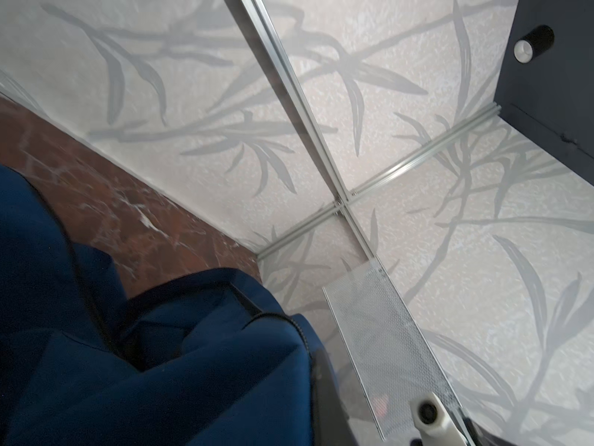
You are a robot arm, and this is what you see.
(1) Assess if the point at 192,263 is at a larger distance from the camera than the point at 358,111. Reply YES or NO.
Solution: NO
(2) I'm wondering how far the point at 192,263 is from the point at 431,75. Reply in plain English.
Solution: The actual distance between the point at 431,75 and the point at 192,263 is close to 29.6 inches.
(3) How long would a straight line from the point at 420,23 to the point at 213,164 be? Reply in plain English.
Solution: The point at 420,23 and the point at 213,164 are 22.2 inches apart.
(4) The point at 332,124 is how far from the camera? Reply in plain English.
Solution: The distance from the camera to the point at 332,124 comes out to 26.4 inches.
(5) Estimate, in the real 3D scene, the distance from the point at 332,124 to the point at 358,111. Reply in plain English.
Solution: Between the point at 332,124 and the point at 358,111, the distance is 3.0 inches.
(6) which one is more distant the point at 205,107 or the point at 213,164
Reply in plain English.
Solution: Out of the point at 205,107 and the point at 213,164, the one further from the camera is the point at 213,164.
